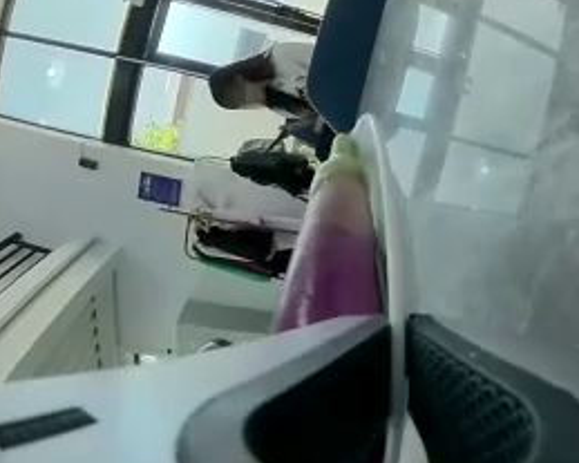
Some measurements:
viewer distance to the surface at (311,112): 163.8 cm
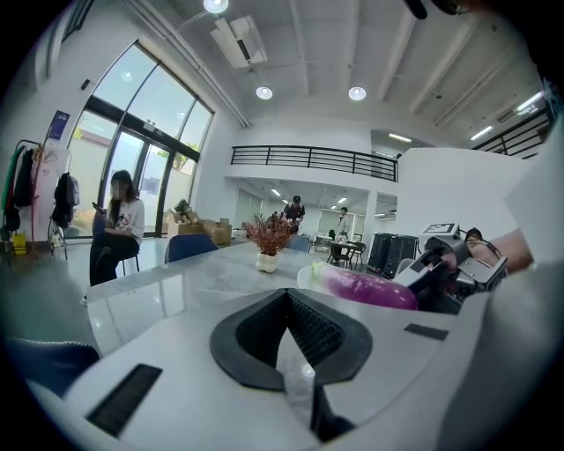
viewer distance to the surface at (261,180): 503.5 cm
